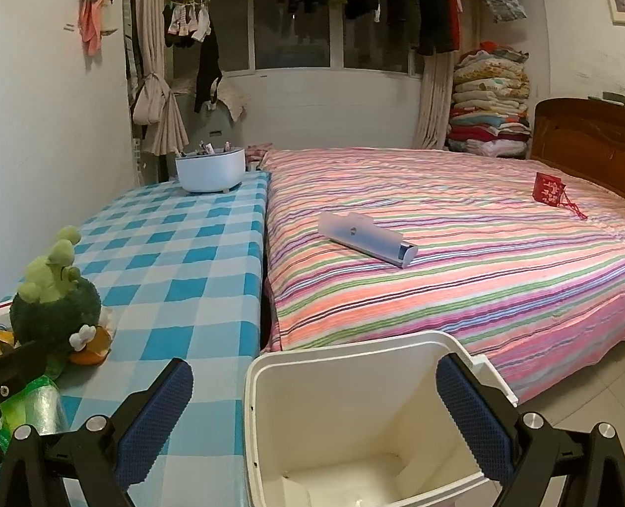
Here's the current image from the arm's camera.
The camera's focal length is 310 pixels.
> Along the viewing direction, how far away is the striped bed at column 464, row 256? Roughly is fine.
18 in
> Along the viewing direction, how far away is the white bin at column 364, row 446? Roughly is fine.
14 in
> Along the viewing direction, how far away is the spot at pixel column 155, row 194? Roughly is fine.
37 in
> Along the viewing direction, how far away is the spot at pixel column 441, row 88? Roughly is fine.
95 in
